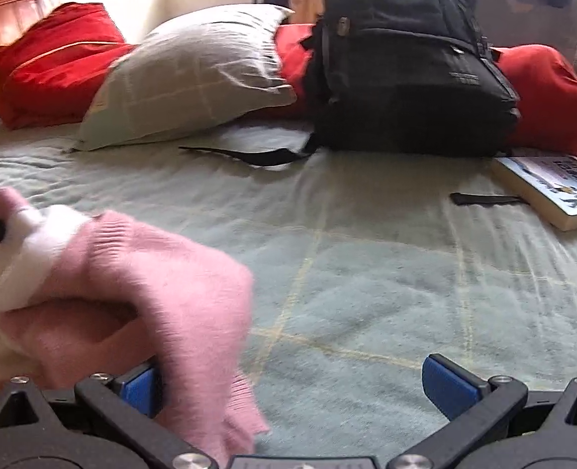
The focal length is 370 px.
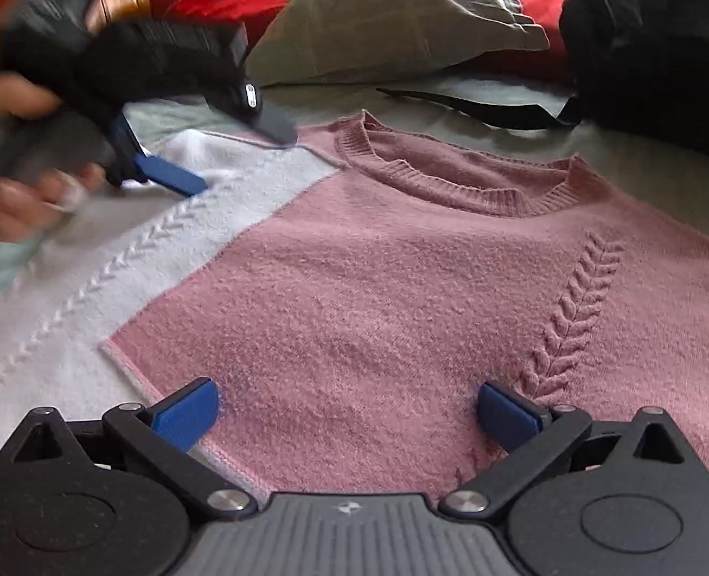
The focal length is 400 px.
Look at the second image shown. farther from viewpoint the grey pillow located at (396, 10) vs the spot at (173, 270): The grey pillow located at (396, 10).
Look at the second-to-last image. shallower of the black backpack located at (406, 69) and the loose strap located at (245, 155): The black backpack.
